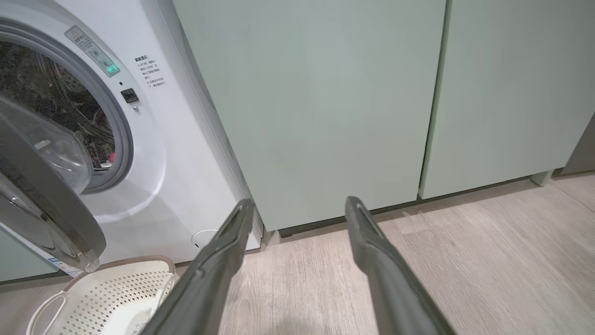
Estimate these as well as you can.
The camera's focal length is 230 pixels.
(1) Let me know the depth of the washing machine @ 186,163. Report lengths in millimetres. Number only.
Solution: 452
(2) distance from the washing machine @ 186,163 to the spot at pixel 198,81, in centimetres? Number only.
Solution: 16.2
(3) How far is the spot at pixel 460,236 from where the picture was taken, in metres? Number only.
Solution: 0.573
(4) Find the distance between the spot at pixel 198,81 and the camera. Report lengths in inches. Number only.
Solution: 15.3
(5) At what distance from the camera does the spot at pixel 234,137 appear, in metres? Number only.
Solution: 0.436
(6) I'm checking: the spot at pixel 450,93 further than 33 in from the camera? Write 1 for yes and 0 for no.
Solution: 0
